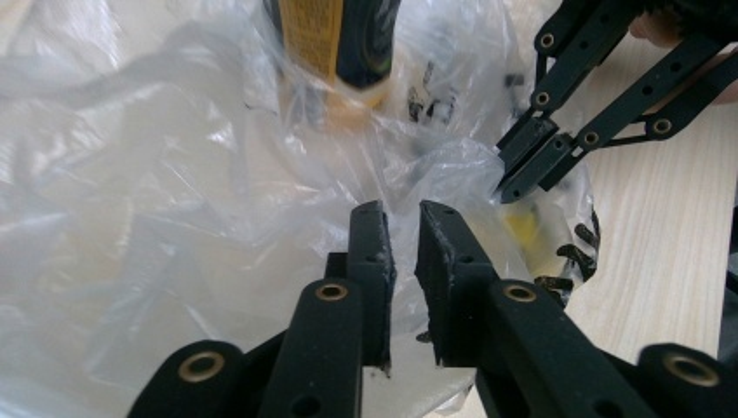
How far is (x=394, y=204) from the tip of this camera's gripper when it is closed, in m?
0.07

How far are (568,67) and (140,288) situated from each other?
0.20 metres

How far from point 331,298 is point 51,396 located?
147 mm

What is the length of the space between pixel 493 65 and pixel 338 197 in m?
0.11

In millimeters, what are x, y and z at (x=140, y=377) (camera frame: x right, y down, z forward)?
(-94, 69, 154)

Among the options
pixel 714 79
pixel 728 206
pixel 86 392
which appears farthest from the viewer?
pixel 728 206

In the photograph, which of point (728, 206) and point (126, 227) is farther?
point (728, 206)

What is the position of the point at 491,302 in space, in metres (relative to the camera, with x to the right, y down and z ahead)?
(0.023, 0.017, 0.070)

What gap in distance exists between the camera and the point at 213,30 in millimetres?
200

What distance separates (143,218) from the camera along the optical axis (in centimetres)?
17.4

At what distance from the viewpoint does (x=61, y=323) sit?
0.16 m

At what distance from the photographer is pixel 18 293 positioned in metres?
0.16

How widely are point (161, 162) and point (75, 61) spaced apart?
0.07 meters

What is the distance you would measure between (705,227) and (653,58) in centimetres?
10.9

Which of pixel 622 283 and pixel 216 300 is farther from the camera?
pixel 622 283

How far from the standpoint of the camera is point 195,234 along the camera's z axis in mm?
174

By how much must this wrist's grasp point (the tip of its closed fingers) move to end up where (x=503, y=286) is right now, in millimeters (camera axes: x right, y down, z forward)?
(16, 7, -41)

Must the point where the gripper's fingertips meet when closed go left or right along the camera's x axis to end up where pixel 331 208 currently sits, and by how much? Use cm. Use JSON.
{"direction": "left", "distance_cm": 2.8}

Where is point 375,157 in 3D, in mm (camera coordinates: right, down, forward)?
(3, -25, 185)

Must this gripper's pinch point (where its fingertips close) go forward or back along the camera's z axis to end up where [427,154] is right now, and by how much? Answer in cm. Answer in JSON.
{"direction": "forward", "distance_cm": 6.7}

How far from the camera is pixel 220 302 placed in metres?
0.17

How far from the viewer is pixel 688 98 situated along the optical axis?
12.7cm

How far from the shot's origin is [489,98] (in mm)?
196

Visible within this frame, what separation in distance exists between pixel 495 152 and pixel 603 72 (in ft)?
0.39

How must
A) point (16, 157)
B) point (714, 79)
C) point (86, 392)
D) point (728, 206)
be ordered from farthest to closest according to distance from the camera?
point (728, 206) → point (16, 157) → point (86, 392) → point (714, 79)

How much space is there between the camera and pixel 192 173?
0.599ft

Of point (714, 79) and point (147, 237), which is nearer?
point (714, 79)
